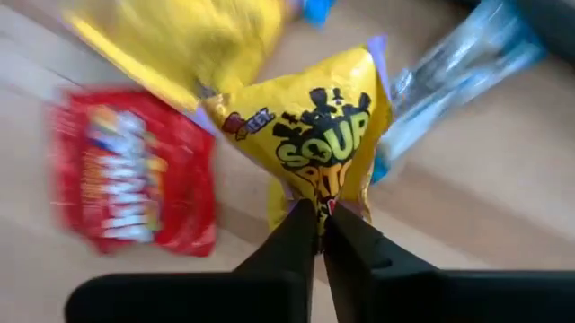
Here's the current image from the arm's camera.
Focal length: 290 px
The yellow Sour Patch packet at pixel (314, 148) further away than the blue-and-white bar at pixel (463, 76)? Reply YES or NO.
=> NO.
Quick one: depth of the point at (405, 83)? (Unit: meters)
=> 0.13 meters.
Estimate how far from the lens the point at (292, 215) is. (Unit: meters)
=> The camera is 0.09 meters from the point at (292, 215).
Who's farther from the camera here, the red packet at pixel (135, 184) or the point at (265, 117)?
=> The red packet at pixel (135, 184) is farther.
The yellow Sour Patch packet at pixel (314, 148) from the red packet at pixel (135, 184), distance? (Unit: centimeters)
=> roughly 9 centimeters
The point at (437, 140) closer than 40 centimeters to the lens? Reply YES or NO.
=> YES.
